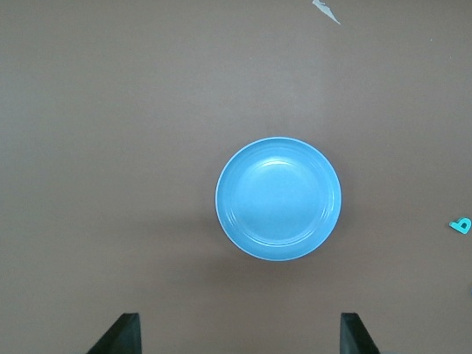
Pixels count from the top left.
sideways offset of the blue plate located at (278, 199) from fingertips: right: 3.4 centimeters
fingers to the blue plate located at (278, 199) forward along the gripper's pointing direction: 38.9 centimeters
